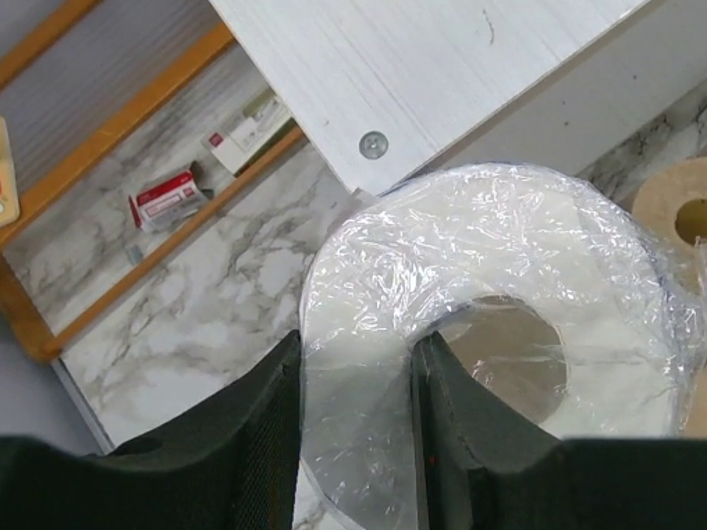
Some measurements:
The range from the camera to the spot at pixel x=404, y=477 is 0.14 metres.
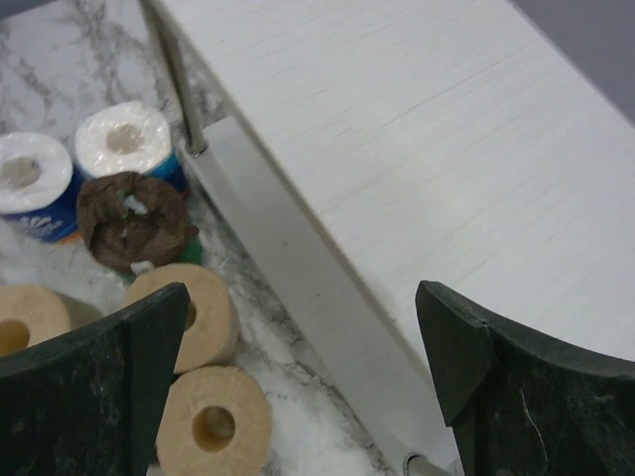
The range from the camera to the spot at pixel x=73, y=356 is 0.08 metres.
